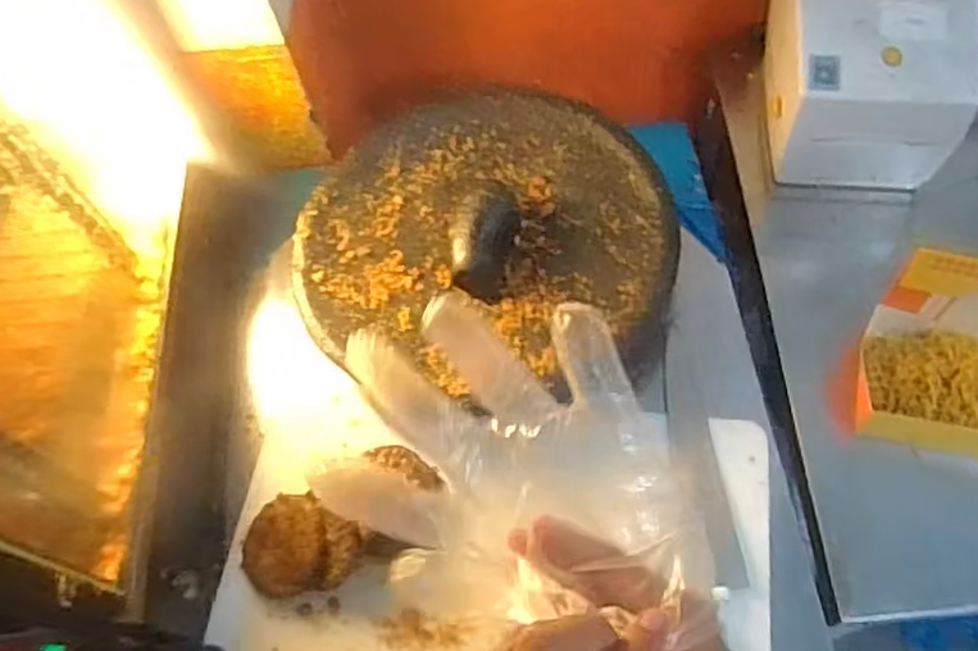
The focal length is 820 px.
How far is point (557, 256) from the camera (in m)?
0.76
